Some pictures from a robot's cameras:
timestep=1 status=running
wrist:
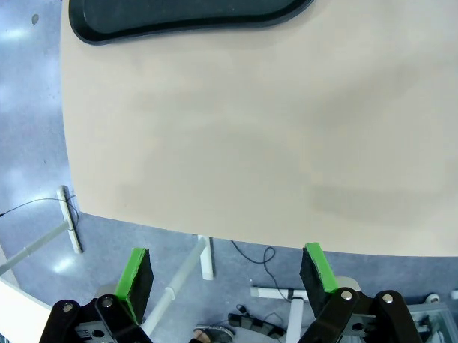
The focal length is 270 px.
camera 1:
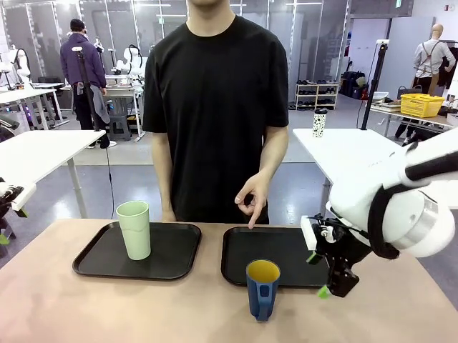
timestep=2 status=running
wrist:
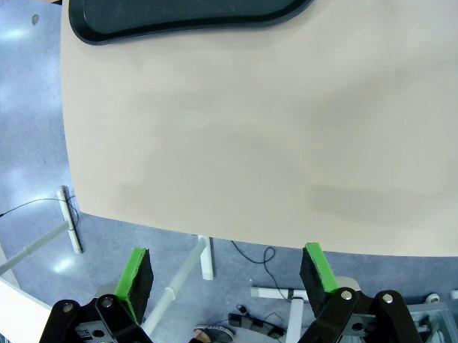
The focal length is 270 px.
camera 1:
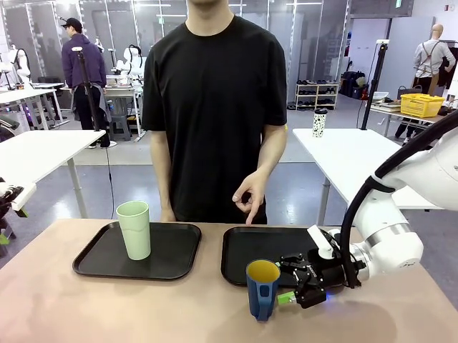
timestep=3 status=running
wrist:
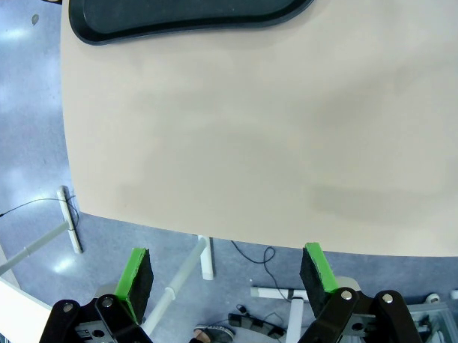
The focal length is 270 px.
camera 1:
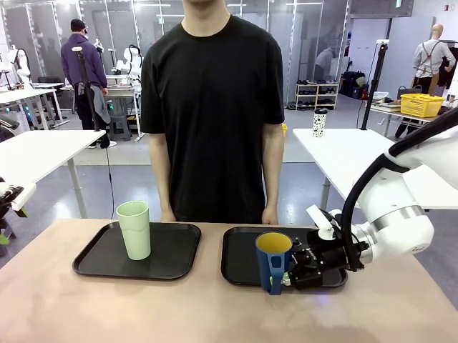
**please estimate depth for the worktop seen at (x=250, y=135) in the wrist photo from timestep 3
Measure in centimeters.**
roughly 24.0 centimeters

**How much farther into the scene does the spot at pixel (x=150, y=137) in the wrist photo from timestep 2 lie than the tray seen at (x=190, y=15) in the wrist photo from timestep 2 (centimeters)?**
roughly 5.1 centimeters

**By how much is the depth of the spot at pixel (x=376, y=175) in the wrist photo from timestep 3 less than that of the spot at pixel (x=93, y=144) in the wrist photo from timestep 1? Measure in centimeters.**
7.2 centimeters

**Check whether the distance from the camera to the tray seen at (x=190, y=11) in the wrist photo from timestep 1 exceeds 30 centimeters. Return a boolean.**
false

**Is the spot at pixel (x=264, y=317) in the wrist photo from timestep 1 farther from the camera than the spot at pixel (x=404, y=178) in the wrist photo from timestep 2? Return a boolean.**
true

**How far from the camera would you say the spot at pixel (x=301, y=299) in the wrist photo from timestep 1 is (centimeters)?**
roughly 132.3 centimeters

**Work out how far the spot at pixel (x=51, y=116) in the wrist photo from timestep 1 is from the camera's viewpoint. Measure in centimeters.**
roughly 137.3 centimeters

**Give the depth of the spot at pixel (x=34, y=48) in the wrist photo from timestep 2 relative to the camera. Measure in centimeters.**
roughly 126.9 centimeters

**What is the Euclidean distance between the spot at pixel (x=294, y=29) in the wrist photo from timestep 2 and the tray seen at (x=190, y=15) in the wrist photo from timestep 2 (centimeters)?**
roughly 9.3 centimeters

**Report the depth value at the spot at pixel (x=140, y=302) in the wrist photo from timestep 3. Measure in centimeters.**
roughly 10.7 centimeters

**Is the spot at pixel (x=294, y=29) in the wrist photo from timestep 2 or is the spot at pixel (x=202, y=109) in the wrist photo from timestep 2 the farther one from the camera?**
the spot at pixel (x=202, y=109) in the wrist photo from timestep 2

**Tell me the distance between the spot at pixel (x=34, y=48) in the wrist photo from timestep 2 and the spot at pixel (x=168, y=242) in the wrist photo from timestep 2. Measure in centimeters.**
roughly 147.7 centimeters

